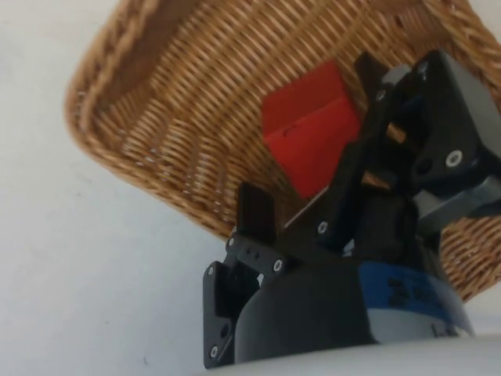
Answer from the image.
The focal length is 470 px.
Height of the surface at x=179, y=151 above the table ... 0.036 meters.
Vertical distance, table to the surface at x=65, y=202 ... 0.000 meters.
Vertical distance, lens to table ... 0.289 meters.
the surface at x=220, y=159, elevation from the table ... 0.023 meters.
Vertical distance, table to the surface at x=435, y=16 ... 0.058 meters.
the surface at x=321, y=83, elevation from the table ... 0.045 meters.
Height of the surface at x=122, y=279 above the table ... 0.000 meters.
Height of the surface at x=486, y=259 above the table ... 0.048 meters.
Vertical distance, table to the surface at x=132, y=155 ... 0.057 meters.
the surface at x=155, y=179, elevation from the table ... 0.062 meters.
